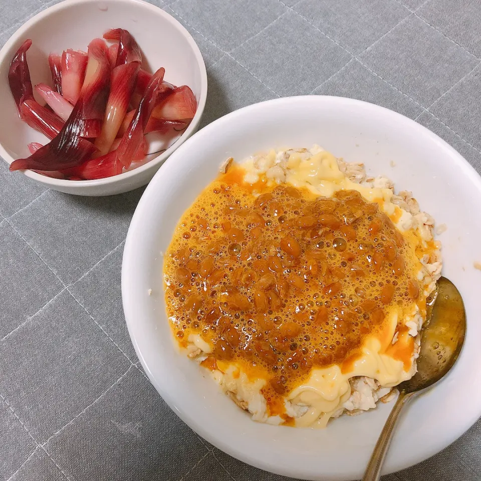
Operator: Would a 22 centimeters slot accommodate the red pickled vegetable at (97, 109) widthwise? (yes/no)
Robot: yes
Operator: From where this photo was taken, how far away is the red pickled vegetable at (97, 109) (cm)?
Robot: 27.7 centimeters
